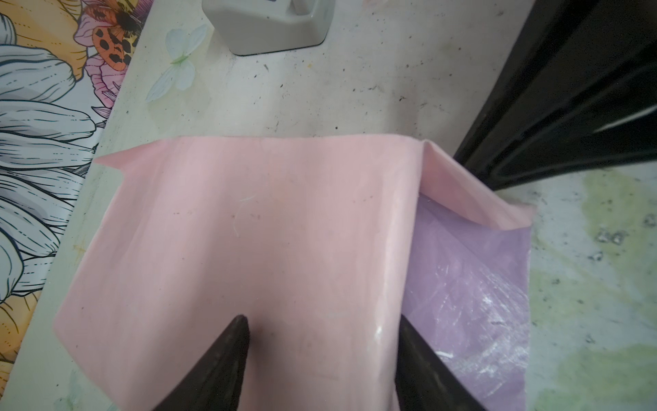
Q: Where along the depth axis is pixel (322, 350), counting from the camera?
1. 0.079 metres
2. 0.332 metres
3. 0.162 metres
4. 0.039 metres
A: 1.
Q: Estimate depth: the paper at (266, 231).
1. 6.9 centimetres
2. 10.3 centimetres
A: 2.
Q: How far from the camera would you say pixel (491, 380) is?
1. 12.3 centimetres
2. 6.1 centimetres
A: 1.
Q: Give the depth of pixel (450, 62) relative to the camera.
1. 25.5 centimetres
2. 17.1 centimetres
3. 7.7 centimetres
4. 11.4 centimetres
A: 2.
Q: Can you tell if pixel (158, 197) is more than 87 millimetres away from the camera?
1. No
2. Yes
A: 2.
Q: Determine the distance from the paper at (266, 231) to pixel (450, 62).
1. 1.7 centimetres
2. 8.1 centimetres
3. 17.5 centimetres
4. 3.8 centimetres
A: 3.
